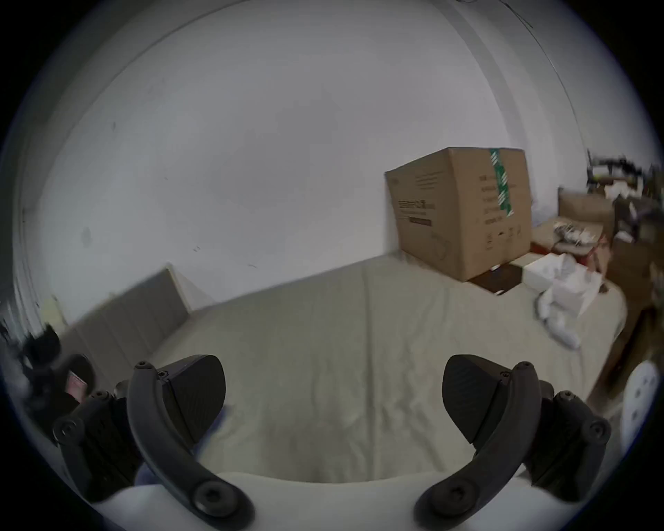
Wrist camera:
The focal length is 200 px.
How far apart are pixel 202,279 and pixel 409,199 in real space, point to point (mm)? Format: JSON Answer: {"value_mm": 1328}
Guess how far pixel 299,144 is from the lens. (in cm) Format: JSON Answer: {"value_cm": 96.9}
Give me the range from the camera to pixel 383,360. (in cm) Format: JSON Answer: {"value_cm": 43.4}
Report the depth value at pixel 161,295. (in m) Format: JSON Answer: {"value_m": 0.886}
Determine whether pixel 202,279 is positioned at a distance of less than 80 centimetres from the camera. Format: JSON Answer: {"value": false}
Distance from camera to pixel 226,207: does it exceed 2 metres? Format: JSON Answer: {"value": false}
